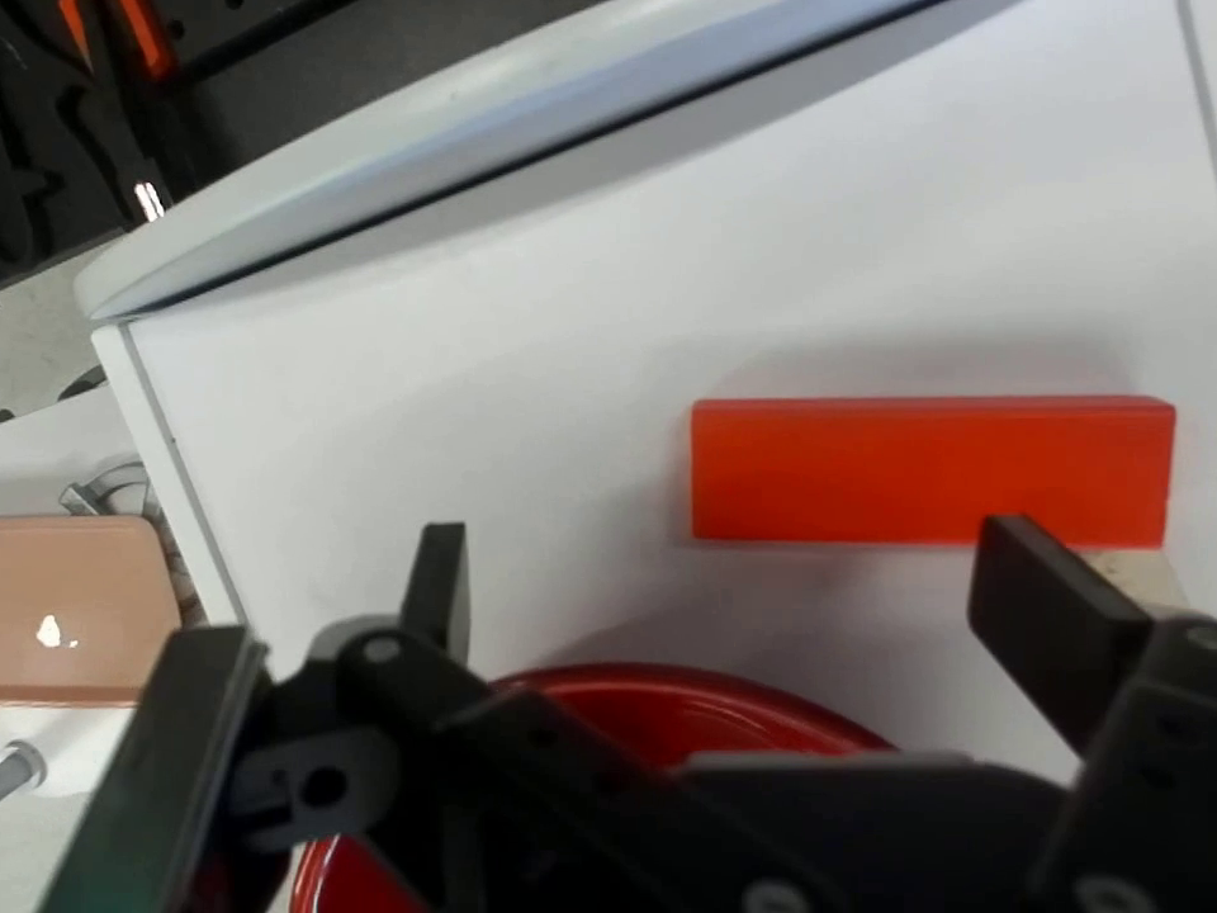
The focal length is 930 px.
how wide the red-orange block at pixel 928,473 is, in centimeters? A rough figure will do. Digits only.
3
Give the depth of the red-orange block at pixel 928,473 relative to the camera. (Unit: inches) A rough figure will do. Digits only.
8
